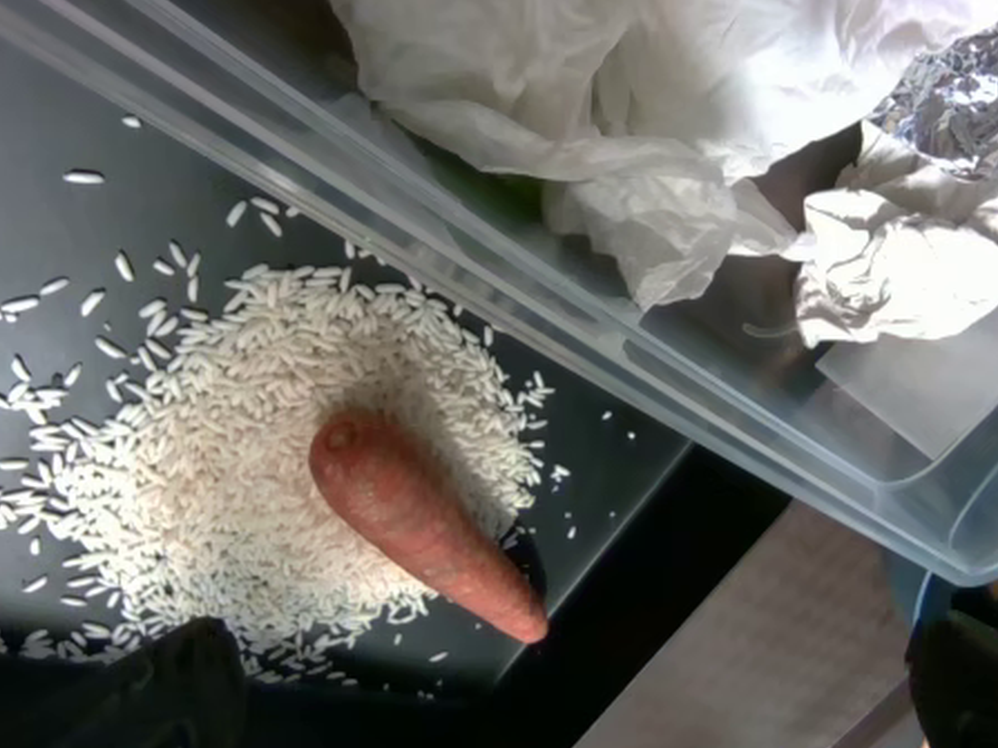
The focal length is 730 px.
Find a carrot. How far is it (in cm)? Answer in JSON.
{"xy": [378, 476], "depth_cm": 18.0}
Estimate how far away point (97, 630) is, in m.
0.208
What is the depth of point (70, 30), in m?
0.131
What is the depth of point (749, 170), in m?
0.169
